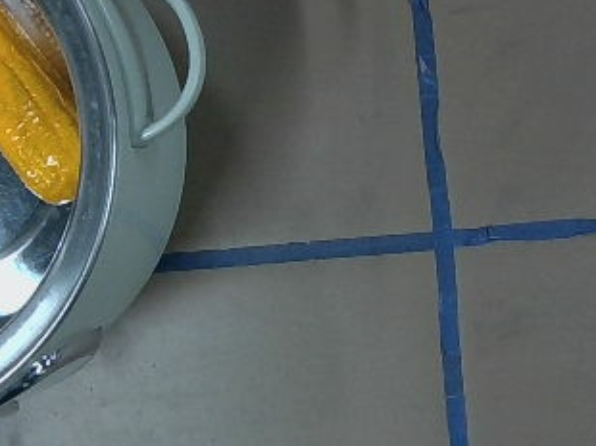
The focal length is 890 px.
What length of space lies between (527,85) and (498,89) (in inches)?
0.59

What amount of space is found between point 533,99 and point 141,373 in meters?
0.257

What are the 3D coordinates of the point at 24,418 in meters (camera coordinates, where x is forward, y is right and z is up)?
(0.501, -0.150, -0.107)

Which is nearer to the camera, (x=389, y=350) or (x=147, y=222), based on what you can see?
(x=147, y=222)

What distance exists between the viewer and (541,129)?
1.508ft

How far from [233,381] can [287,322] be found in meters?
0.044

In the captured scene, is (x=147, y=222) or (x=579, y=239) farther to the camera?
(x=579, y=239)

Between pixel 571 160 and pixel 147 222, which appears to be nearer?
pixel 147 222

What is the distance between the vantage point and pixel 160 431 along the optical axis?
49.5cm

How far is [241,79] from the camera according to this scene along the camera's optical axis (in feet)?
1.549

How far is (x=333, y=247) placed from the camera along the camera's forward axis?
47.6 centimetres

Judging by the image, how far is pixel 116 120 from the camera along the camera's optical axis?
13.70 inches

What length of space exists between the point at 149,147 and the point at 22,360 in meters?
0.099

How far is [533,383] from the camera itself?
0.473m

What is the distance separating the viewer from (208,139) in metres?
0.477

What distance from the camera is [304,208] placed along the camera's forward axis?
476 millimetres

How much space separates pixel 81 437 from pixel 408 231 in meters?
0.211

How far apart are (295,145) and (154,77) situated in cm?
10.8

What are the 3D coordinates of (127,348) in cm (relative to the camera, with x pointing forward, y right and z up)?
(49.2, -9.2, -6.8)

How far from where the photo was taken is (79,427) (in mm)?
499

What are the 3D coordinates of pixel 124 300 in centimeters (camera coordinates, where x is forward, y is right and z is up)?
(40.9, -7.8, -3.5)
